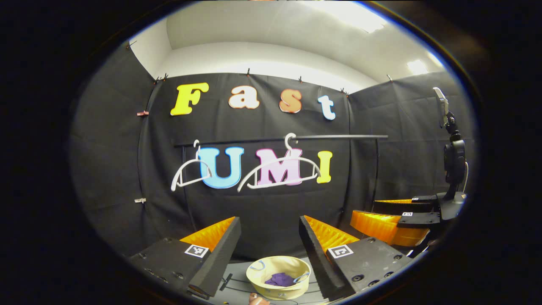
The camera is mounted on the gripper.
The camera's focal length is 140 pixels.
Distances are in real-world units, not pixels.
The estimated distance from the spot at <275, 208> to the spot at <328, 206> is 501 mm.
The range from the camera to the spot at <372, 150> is 967 mm.
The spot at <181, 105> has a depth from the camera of 818 mm.
